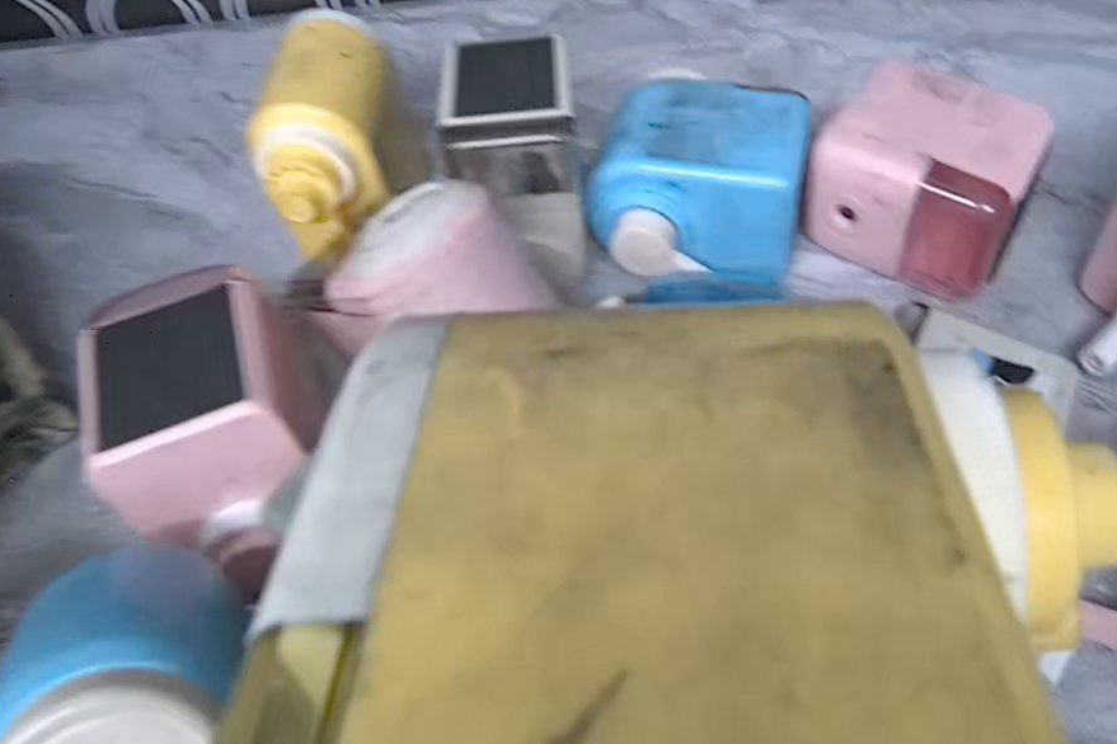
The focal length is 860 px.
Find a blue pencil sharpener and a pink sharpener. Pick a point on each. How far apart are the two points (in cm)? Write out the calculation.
Blue pencil sharpener: pixel (693, 188), depth: about 32.6 cm
Pink sharpener: pixel (921, 166), depth: about 32.0 cm
Gap in the image plane: about 8.6 cm
Depth gap = 32.6 - 32.0 = 0.6 cm
Straight-line distance = sqrt(gap in the image plane^2 + depth gap^2) = sqrt(8.6^2 + 0.6^2) = 8.6 cm
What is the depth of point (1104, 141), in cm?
40.3
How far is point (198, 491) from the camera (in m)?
0.256
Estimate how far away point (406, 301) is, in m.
0.263
